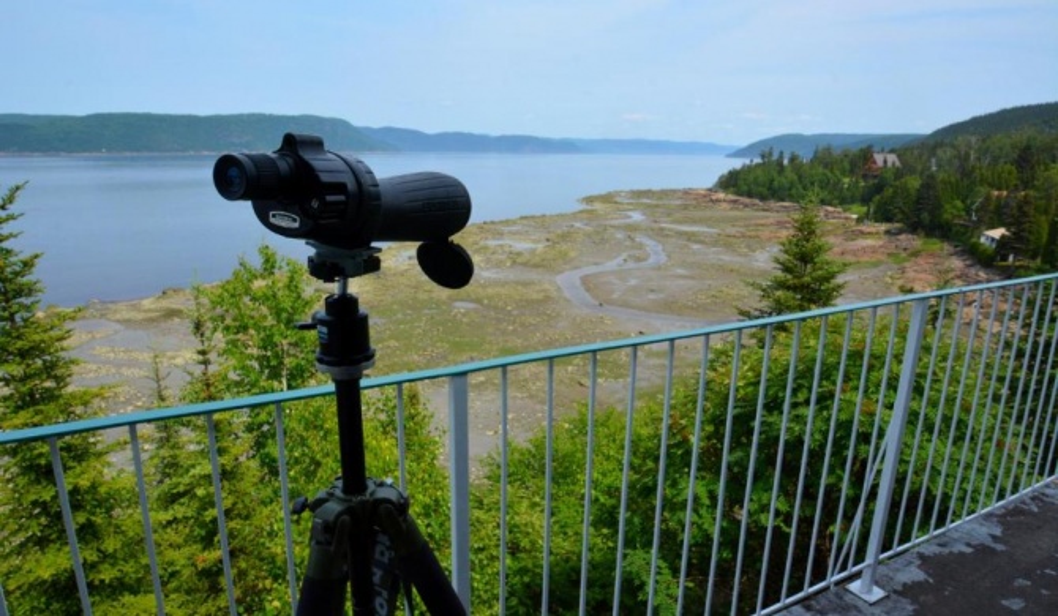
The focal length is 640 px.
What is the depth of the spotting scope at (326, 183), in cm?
82.2
